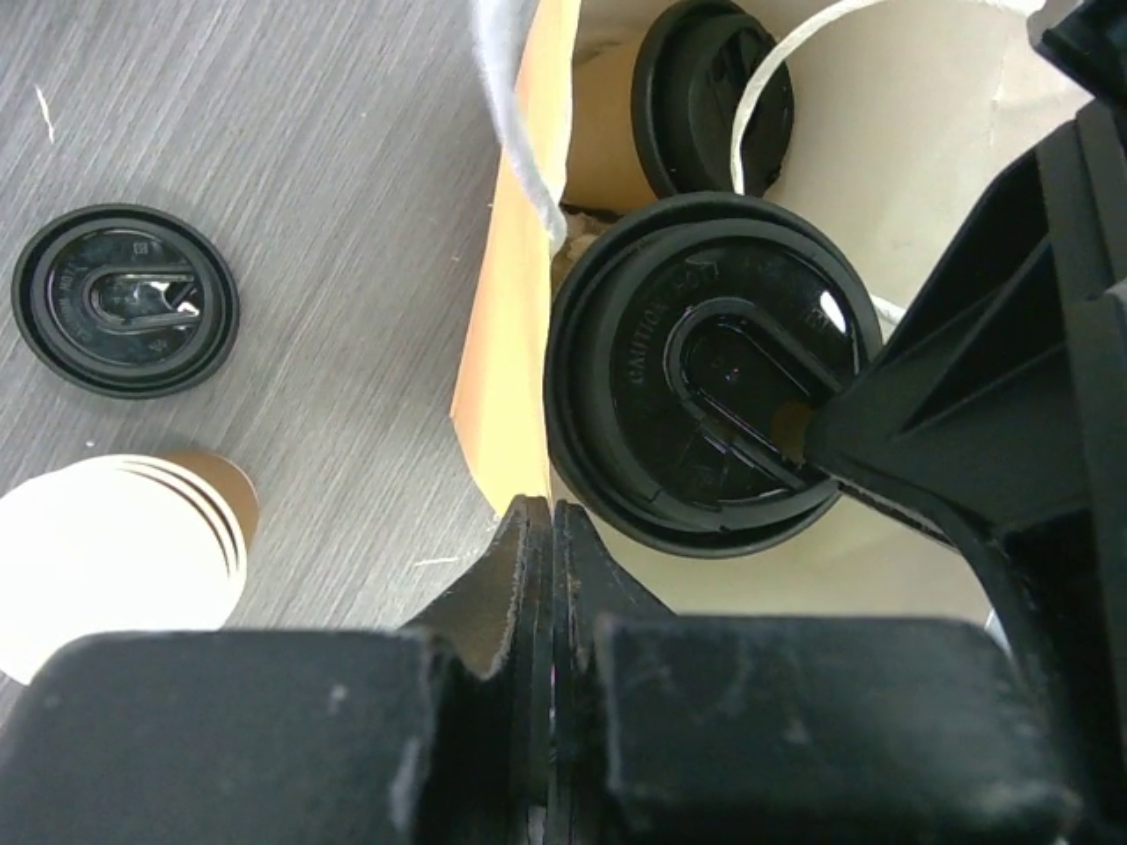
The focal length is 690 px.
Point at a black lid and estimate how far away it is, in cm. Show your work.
Pixel: (124, 294)
Edge pixels: (125, 206), (125, 396)
Apparent size = 396 - 206 = 190 px
Real size: about 8.7 cm
Distance = focal length * real size / apparent size = 690 * 8.7 / 190 = 31.6 cm
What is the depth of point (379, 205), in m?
0.362
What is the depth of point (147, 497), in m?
0.251
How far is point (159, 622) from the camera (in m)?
0.254
